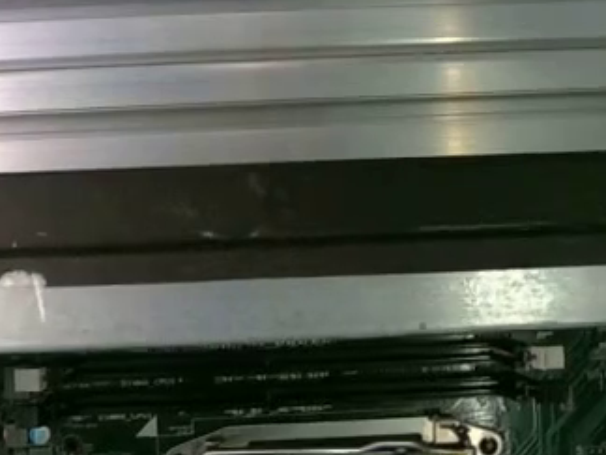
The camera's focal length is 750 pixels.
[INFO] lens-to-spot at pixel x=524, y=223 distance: 80 millimetres
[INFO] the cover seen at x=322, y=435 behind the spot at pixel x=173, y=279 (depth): 150 millimetres
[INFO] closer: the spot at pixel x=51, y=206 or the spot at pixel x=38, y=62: the spot at pixel x=51, y=206
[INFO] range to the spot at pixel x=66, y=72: 247 millimetres
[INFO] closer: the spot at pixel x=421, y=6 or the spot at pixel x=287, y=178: the spot at pixel x=287, y=178
